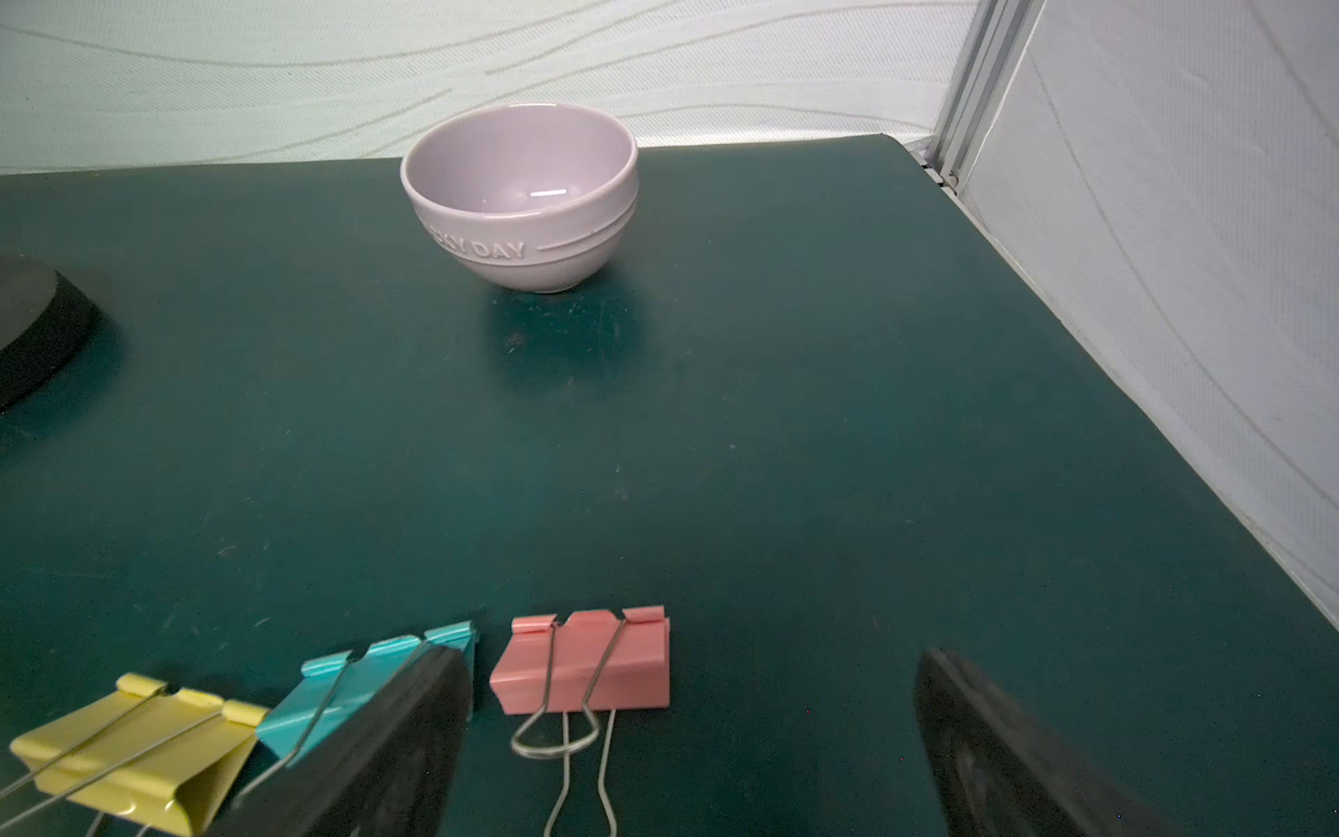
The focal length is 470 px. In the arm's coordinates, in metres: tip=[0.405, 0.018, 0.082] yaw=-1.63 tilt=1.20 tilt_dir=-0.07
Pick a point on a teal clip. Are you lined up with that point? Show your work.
Teal clip: pixel (341, 690)
Where the gripper would land if it went straight down: (674, 747)
Offset right in the image ~ -0.104 m
Offset up in the image ~ 0.010 m
Image right, in the arm's axes = (cos(yaw), sin(yaw)) = (cos(-1.63), sin(-1.63)) = (-0.059, -0.998)
Image up, in the arm's axes = (-sin(yaw), cos(yaw)) = (0.998, -0.059)
Move = offset right * image right + offset up * image up = -0.104 * (-0.059, -0.998) + 0.010 * (0.998, -0.059) = (0.016, 0.103) m
New position = tip + move = (0.405, 0.018) + (0.016, 0.103) = (0.421, 0.121) m
Distance to move = sqrt(0.016**2 + 0.103**2) = 0.104 m
Lined up (within 0.02 m)? 0.104 >= 0.02, so no
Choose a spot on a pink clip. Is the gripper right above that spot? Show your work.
Pink clip: pixel (579, 672)
Where the gripper would land if it went straight down: (674, 747)
Offset right in the image ~ -0.030 m
Offset up in the image ~ 0.015 m
Image right, in the arm's axes = (cos(yaw), sin(yaw)) = (cos(-1.63), sin(-1.63)) = (-0.059, -0.998)
Image up, in the arm's axes = (-sin(yaw), cos(yaw)) = (0.998, -0.059)
Move = offset right * image right + offset up * image up = -0.030 * (-0.059, -0.998) + 0.015 * (0.998, -0.059) = (0.017, 0.029) m
New position = tip + move = (0.405, 0.018) + (0.017, 0.029) = (0.422, 0.047) m
Distance to move = sqrt(0.017**2 + 0.029**2) = 0.034 m
Lined up (within 0.02 m)? 0.034 >= 0.02, so no
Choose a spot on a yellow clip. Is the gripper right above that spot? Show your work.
Yellow clip: pixel (137, 747)
Where the gripper would land if it went straight down: (674, 747)
Offset right in the image ~ -0.155 m
Offset up in the image ~ -0.004 m
Image right, in the arm's axes = (cos(yaw), sin(yaw)) = (cos(-1.63), sin(-1.63)) = (-0.059, -0.998)
Image up, in the arm's axes = (-sin(yaw), cos(yaw)) = (0.998, -0.059)
Move = offset right * image right + offset up * image up = -0.155 * (-0.059, -0.998) + (-0.004) * (0.998, -0.059) = (0.005, 0.155) m
New position = tip + move = (0.405, 0.018) + (0.005, 0.155) = (0.410, 0.173) m
Distance to move = sqrt(0.005**2 + 0.155**2) = 0.155 m
Lined up (within 0.02 m)? 0.155 >= 0.02, so no
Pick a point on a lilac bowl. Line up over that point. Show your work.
Lilac bowl: pixel (523, 194)
Where the gripper would land if it went straight down: (674, 747)
Offset right in the image ~ -0.101 m
Offset up in the image ~ 0.267 m
Image right, in the arm's axes = (cos(yaw), sin(yaw)) = (cos(-1.63), sin(-1.63)) = (-0.059, -0.998)
Image up, in the arm's axes = (-sin(yaw), cos(yaw)) = (0.998, -0.059)
Move = offset right * image right + offset up * image up = -0.101 * (-0.059, -0.998) + 0.267 * (0.998, -0.059) = (0.272, 0.085) m
New position = tip + move = (0.405, 0.018) + (0.272, 0.085) = (0.677, 0.103) m
Distance to move = sqrt(0.272**2 + 0.085**2) = 0.285 m
Lined up to begin with (within 0.02 m)? 0.285 >= 0.02, so no
